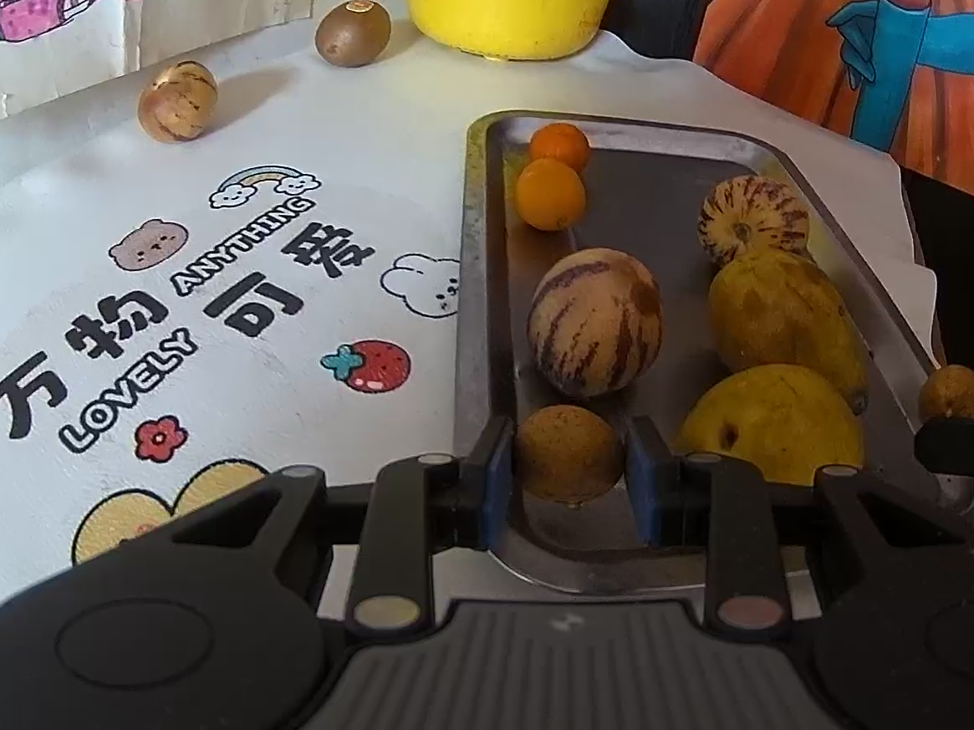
how far away is the metal tray from the camera in this shot
(in cm) Answer in a sentence.
The depth is 36.2 centimetres.
the small striped fruit near (593, 327) broader than 2 centimetres
(yes/no)
yes
Which is nearer to us in this shot, the small striped fruit near (593, 327) or the yellow bowl? Answer in a sentence.
The small striped fruit is nearer.
Report the depth value at the small brown round fruit near (355, 32). (in cm) Tell me briefly.
40.5 centimetres, roughly.
If you measured straight from the metal tray near (648, 176) to the yellow bowl near (513, 6) with a ruler, what would you get (cm)? Tell me briefly.
roughly 18.1 centimetres
